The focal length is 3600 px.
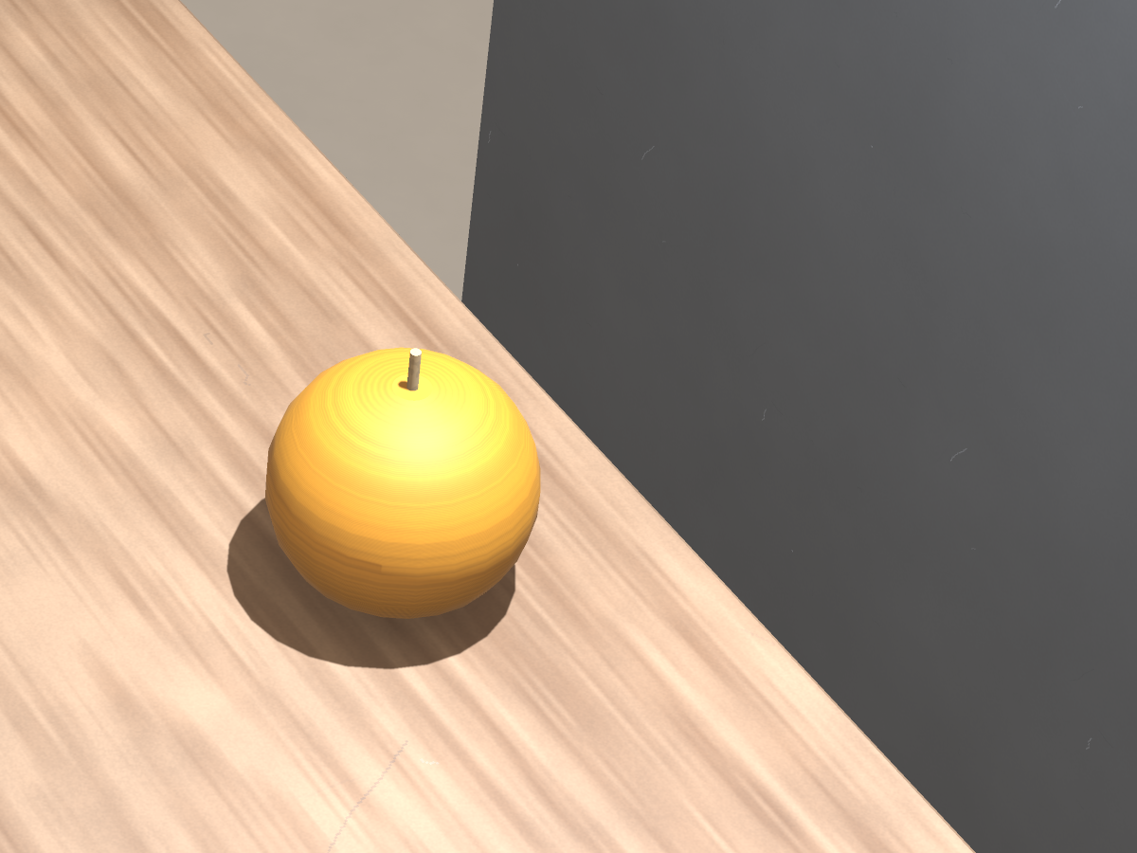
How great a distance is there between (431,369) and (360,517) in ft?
0.129

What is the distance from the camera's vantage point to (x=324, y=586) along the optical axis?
793 millimetres

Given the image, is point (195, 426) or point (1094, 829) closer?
point (195, 426)

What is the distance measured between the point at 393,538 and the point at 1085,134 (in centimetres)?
23.3

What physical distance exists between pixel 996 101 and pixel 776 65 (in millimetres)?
98

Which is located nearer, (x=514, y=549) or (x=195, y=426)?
(x=514, y=549)

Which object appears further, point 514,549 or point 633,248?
point 633,248

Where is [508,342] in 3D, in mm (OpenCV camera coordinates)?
(-20, -28, 1199)

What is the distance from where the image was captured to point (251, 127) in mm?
946

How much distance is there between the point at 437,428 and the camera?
78.0 centimetres

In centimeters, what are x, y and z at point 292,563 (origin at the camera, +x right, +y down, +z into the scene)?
(-6.1, 3.0, 79.9)

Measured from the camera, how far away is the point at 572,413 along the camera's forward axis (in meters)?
1.177

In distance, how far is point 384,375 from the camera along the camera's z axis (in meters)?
0.790

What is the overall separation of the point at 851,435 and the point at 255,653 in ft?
0.943

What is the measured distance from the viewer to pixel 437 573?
784mm

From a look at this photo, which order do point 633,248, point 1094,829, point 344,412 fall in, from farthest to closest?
1. point 633,248
2. point 1094,829
3. point 344,412

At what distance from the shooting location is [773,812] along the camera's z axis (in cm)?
78.1

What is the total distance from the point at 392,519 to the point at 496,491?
0.079 feet

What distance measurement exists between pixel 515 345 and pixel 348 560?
41.8 centimetres

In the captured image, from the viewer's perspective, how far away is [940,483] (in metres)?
1.009

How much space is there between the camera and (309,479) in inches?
30.78

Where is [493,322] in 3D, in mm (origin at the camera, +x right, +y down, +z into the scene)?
(-25, -35, 1204)

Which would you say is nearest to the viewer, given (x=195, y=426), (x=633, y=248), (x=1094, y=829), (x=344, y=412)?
(x=344, y=412)
